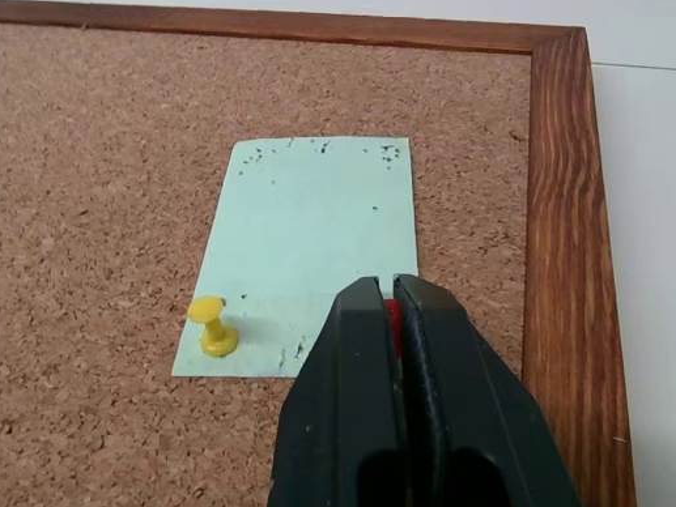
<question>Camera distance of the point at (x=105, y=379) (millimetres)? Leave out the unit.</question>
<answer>105</answer>
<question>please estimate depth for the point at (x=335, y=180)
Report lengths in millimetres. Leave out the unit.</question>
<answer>139</answer>
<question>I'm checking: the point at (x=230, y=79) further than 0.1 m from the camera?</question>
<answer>yes</answer>
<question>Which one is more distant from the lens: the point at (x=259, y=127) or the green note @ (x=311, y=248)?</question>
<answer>point at (x=259, y=127)</answer>
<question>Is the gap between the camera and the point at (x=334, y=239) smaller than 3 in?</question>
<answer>no</answer>
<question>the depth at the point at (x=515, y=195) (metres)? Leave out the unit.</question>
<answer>0.133</answer>
